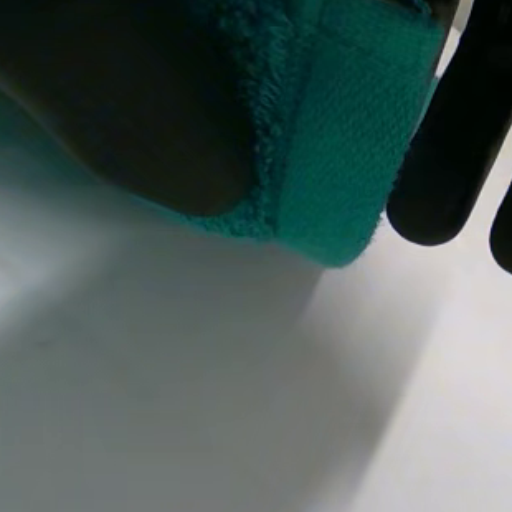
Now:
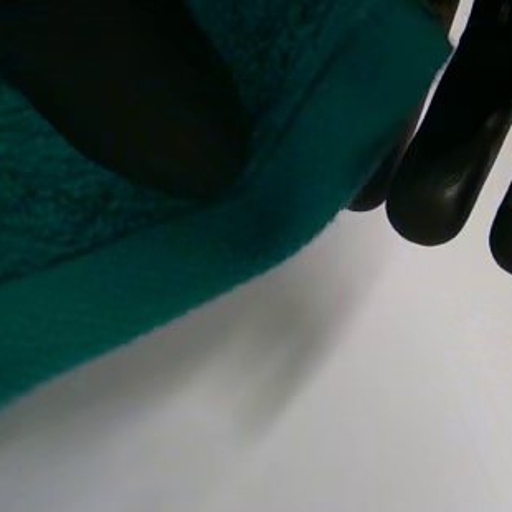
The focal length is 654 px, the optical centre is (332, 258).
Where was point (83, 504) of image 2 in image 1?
[386, 427]
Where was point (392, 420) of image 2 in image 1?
out of view
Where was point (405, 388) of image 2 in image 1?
out of view
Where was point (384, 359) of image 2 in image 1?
out of view
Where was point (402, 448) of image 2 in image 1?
out of view
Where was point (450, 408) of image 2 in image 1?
out of view
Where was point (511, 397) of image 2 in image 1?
out of view
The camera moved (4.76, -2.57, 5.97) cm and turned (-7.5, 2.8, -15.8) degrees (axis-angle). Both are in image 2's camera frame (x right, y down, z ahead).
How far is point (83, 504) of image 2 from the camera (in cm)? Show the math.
In image 1: (386, 427)
Lens distortion: small
Without the rotation = (386, 427) rotated by (7.5, -2.8, 15.8) degrees = (318, 343)
Disparity in x = 318 − 83 = 235 px
Pixels from centre = 318 − 332 = -14 px
Depth = (focal length × move right − pixels from centre × move ahead) / disparity = (654 × 4.76 − (-14) × 5.97) / 235 = (3113.04 − (-83.58)) / 235 = 3196.62 / 235 = 13.6 cm
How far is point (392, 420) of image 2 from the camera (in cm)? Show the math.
In image 1: out of view, so can't triangulate
Depth by eye ≈ 22.1 cm
